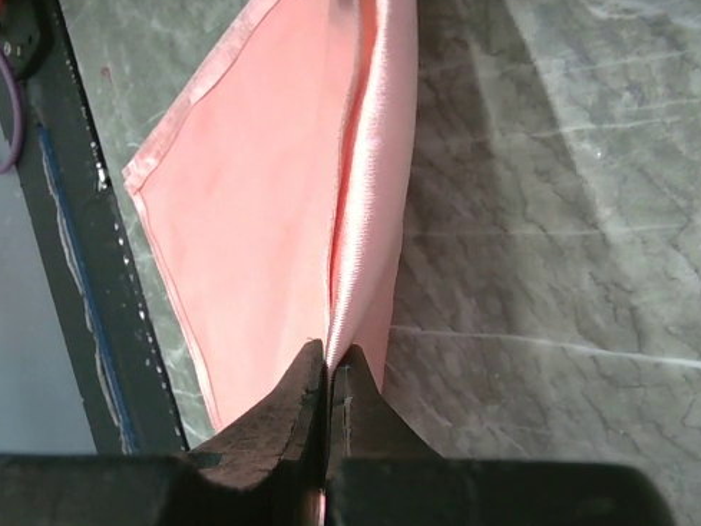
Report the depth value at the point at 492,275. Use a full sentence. The estimated depth of the point at 492,275 from the camera is 21.1 centimeters.
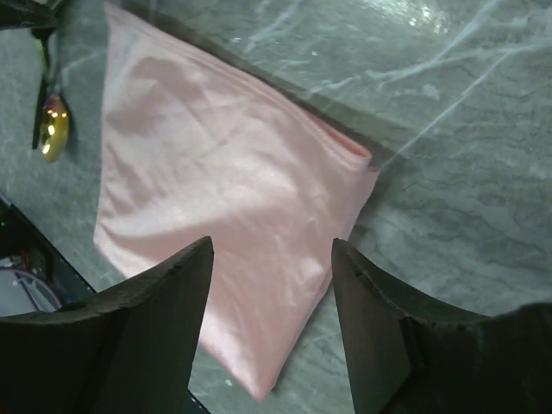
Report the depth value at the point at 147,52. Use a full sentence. The estimated depth of the point at 147,52 from the camera is 25.4 centimeters.
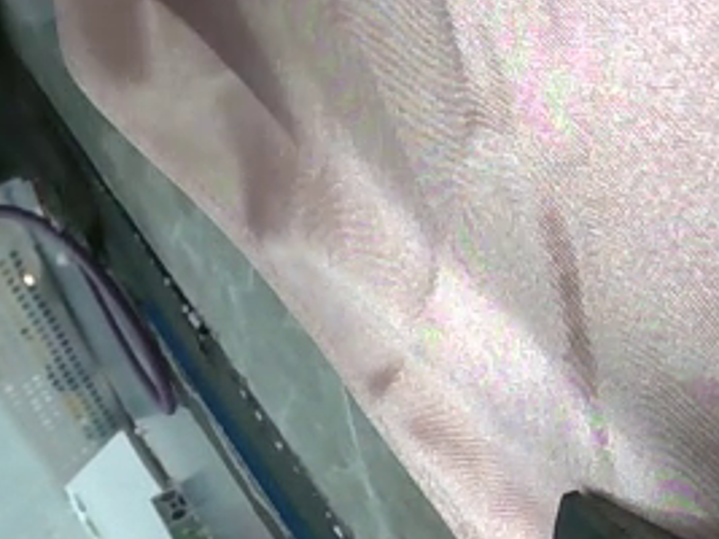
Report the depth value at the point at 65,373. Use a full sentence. The estimated depth of the point at 65,373 from the camera is 102.9 centimeters.
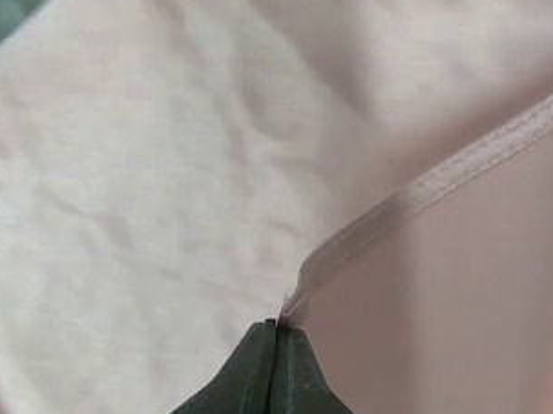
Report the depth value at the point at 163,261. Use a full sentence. The estimated depth of the point at 163,261 from the camera is 23.6 centimeters.
